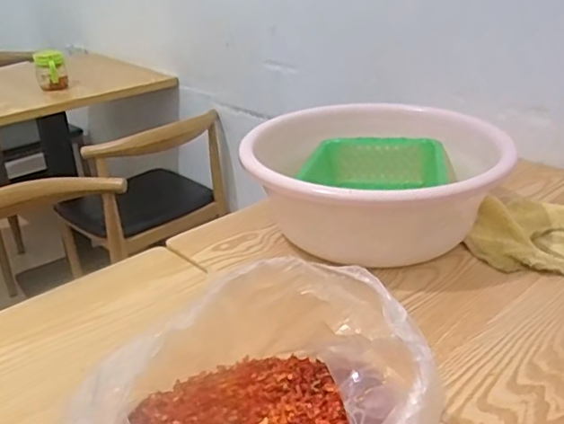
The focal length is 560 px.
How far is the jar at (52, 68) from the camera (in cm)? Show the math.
Edges: (46, 50), (54, 90)
Actual span: about 12.1 cm
Span in pixels = sqrt((54 - 46)^2 + (90 - 50)^2) = 41 px
Depth = focal length * actual span / span in pixels = 560 * 12.1 / 41 = 165.3 cm
